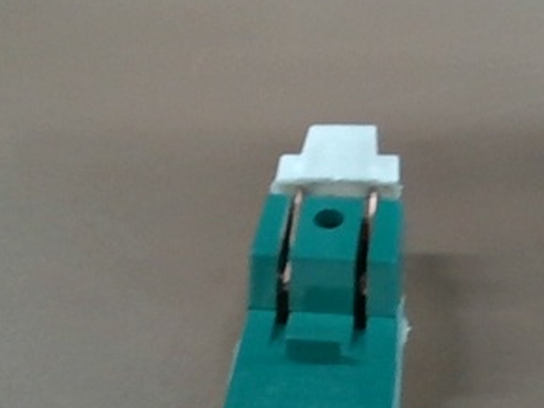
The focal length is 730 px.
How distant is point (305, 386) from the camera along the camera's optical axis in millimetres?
183

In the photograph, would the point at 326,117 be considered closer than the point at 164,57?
Yes

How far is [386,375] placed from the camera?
18.3cm

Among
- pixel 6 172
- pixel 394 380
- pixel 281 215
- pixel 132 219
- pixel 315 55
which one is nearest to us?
pixel 394 380

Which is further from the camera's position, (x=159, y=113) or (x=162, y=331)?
(x=159, y=113)

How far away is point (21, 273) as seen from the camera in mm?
272

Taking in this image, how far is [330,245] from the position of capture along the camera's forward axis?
19.9 centimetres

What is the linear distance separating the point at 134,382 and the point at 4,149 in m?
0.153

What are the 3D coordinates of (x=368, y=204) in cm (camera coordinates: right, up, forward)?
(2.9, 0.0, 21.7)

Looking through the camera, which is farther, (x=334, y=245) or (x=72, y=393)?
(x=72, y=393)

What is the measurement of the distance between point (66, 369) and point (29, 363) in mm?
13

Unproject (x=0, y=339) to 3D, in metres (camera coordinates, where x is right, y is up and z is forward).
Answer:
(-0.089, -0.045, 0.247)

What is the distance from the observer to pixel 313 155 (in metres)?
0.231

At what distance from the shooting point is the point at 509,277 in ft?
0.810

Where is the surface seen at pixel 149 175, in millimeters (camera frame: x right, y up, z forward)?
(-50, 11, 313)

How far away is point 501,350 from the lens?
0.222 meters

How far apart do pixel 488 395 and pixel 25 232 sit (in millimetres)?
184

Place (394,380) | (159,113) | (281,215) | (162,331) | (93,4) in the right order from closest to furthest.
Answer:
(394,380)
(281,215)
(162,331)
(159,113)
(93,4)

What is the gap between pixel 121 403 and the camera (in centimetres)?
22.2

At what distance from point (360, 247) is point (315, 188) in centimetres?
2.8

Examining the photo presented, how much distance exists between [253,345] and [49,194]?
14.6cm

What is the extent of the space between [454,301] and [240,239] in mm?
84

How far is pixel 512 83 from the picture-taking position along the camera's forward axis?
34.7cm
